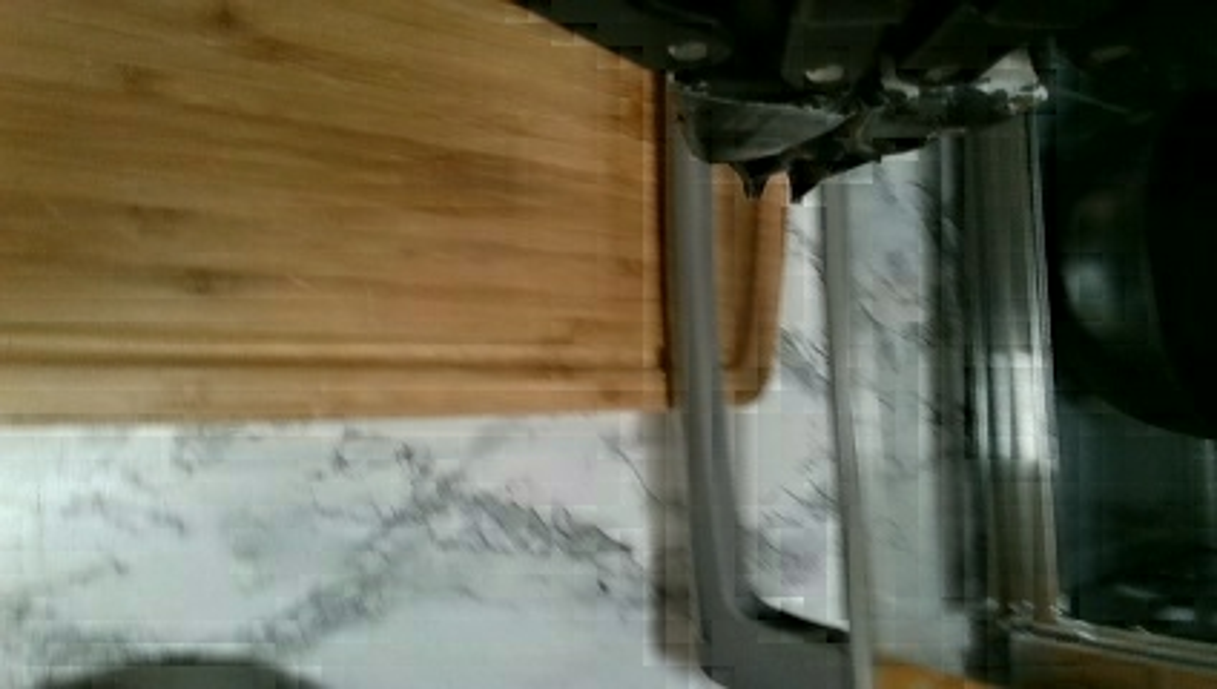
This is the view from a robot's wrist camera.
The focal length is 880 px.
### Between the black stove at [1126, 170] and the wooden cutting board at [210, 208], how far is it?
About 36.8 centimetres.

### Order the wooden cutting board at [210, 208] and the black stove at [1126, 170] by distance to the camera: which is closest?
The wooden cutting board.

